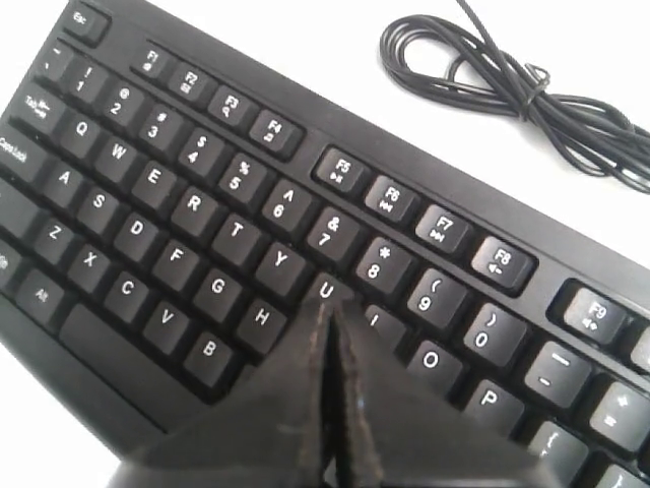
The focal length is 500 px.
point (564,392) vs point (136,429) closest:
point (564,392)
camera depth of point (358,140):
16.9 cm
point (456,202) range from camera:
15.8 cm
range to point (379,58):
19.5 cm
